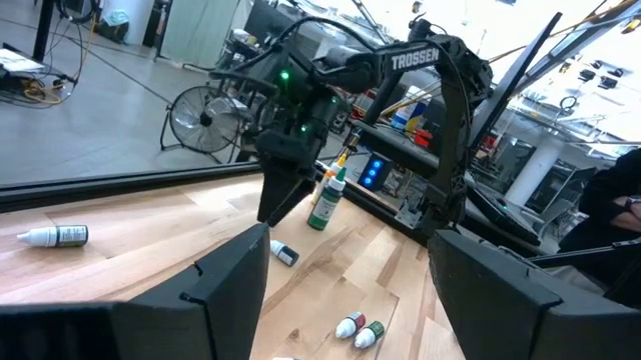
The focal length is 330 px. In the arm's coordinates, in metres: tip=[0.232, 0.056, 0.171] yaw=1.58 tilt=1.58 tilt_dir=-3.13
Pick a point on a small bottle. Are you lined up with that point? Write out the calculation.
Small bottle: at (56, 236)
Spot straight below the gripper: below the image
Error right in the image ≈ -0.197 m
Error up in the image ≈ 0.166 m
Image right, in the arm's axes = (cos(yaw), sin(yaw)) = (cos(1.58), sin(1.58)) = (-0.009, 1.000)
Image up, in the arm's axes = (-sin(yaw), cos(yaw)) = (-1.000, -0.009)
Move = error right × image right + error up × image up = -0.197 × (-0.009, 1.000) + 0.166 × (-1.000, -0.009) = (-0.164, -0.198) m
Target = tip + move = (0.232, 0.056) + (-0.164, -0.198) = (0.068, -0.142) m
Distance to move = √((-0.164)² + (-0.198)²) = 0.257 m
Lined up (within 0.02 m)? 0.257 ≥ 0.02, so no
